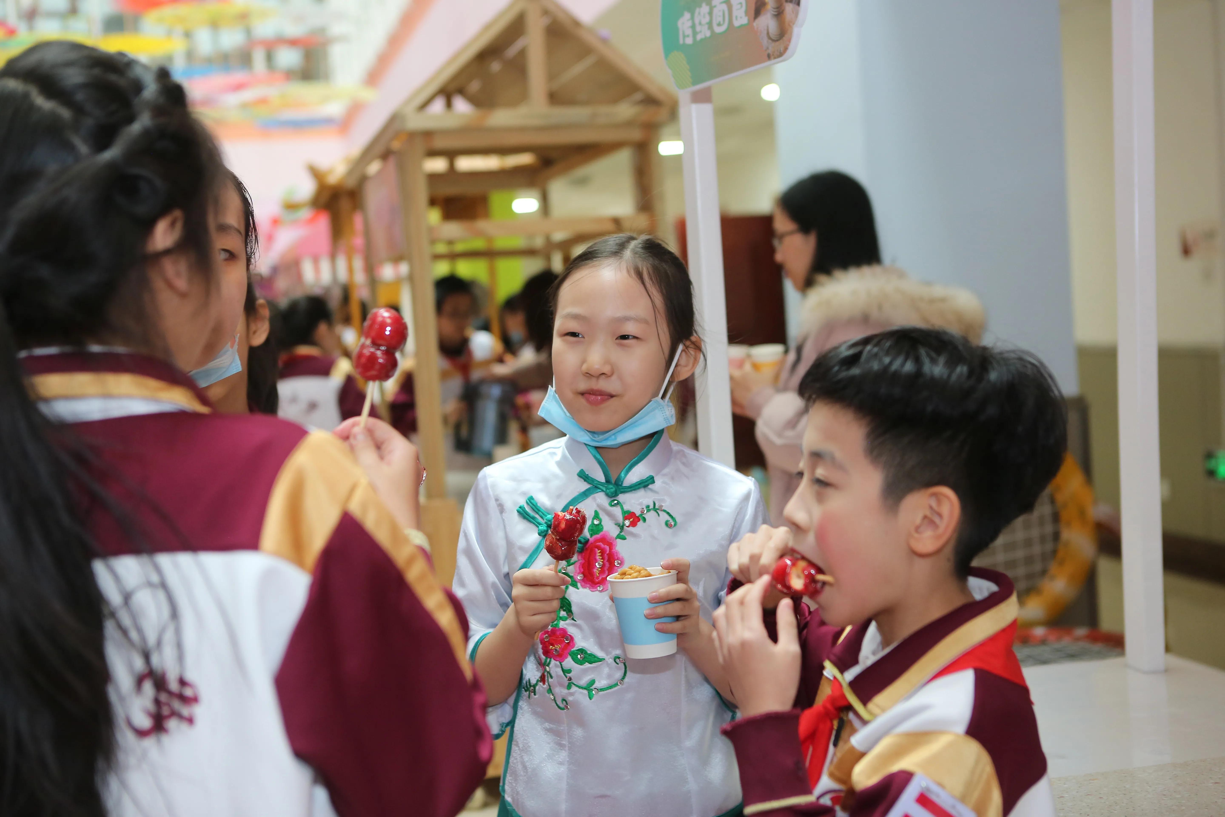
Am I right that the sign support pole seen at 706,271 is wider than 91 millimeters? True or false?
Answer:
False.
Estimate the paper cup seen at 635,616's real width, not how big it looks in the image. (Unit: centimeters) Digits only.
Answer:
6.6
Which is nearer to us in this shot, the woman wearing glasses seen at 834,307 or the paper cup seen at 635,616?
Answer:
paper cup
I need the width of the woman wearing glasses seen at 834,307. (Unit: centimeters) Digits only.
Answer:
40.6
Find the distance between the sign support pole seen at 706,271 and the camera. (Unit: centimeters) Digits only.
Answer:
254.8
